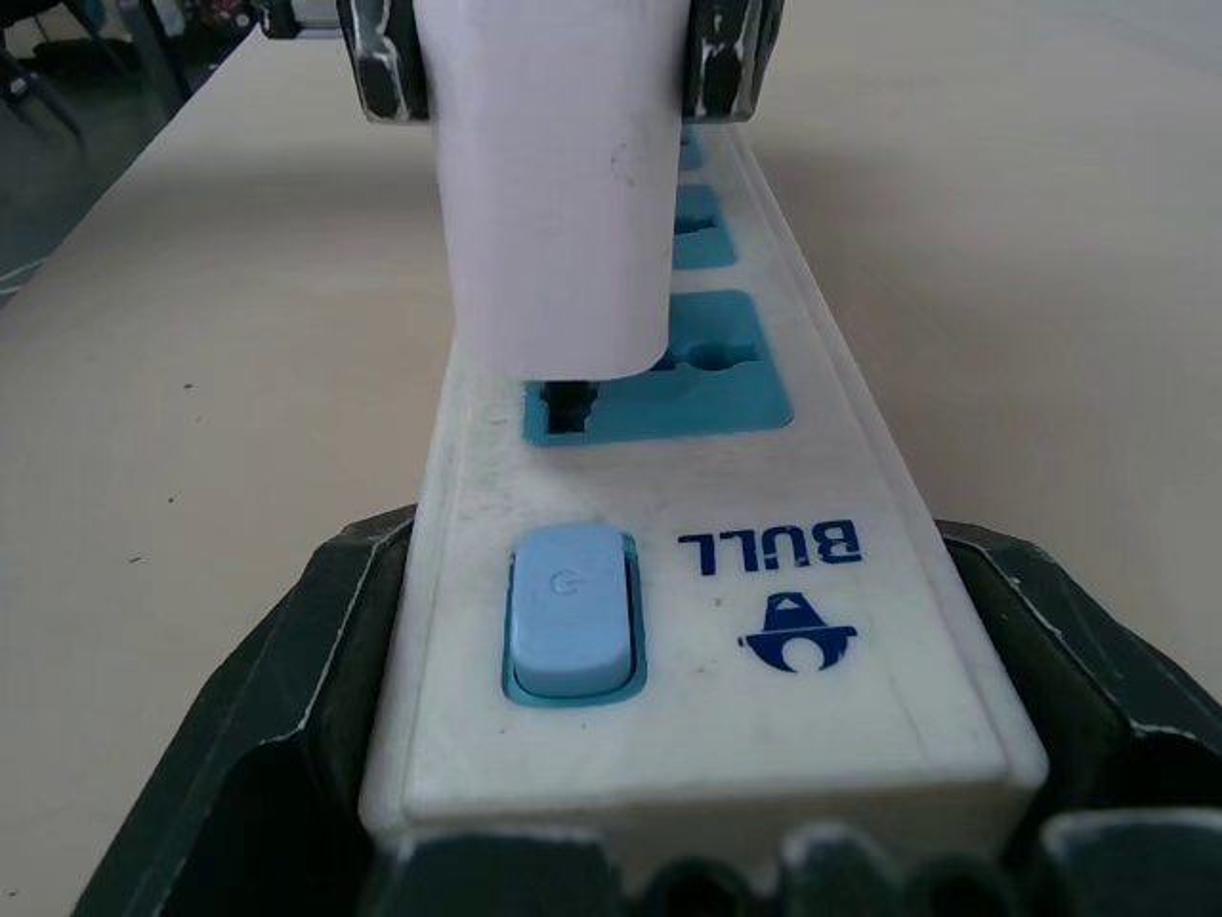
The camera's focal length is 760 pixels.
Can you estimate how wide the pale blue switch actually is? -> about 11mm
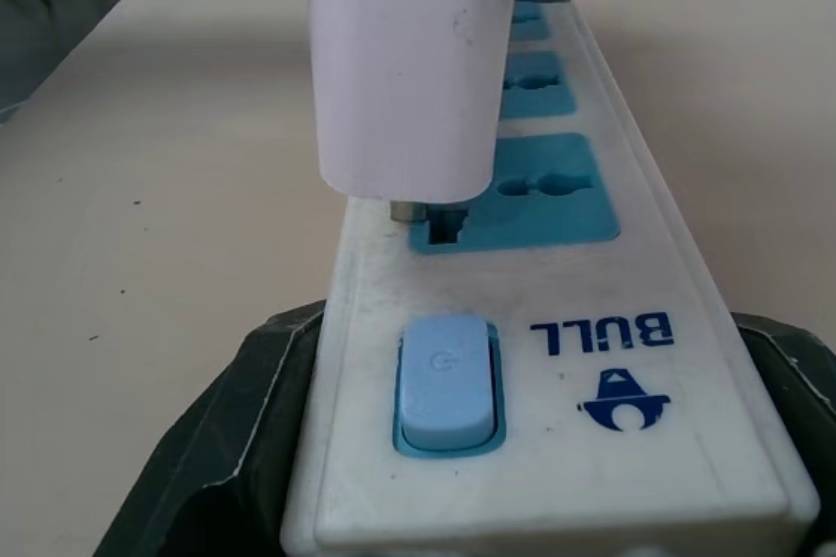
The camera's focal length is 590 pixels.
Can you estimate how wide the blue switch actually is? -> about 11mm
